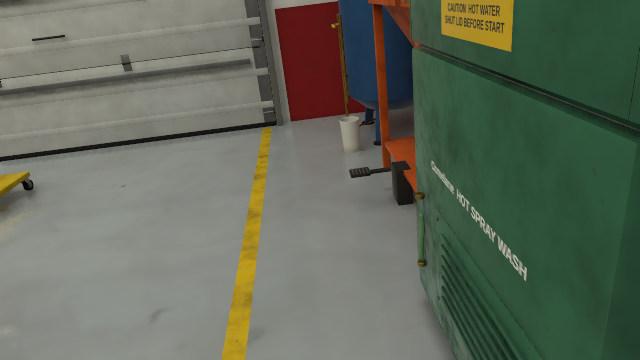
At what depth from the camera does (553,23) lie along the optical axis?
50.8cm

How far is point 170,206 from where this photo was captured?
232.5 cm

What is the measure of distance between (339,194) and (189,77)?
1760mm

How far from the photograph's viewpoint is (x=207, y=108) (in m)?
3.442

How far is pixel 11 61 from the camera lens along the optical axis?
3.217 m

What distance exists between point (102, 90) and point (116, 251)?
184.5 cm

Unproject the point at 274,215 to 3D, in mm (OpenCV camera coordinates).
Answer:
(-212, 166, 2091)

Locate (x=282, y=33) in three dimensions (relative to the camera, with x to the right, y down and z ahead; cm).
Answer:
(-27.9, -109.0, 333.4)

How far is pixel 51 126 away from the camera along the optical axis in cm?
341.3

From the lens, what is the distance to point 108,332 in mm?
1454

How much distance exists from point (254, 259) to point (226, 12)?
2117 millimetres

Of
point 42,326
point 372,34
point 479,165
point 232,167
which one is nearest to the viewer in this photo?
point 479,165

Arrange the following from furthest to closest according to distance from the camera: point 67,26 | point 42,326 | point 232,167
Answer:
point 67,26, point 232,167, point 42,326

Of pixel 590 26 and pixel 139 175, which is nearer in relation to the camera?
pixel 590 26

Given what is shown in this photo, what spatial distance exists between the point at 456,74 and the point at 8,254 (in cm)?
212.8

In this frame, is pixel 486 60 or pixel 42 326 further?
pixel 42 326

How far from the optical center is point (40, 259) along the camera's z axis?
196.1 centimetres

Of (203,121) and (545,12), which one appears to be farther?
(203,121)

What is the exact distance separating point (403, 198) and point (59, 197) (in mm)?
2001

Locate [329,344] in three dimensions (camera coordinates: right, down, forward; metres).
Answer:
(0.027, 0.474, 1.292)

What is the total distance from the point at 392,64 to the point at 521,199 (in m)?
2.099

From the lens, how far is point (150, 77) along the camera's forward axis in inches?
130.91

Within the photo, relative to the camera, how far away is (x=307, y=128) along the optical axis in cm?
335.9
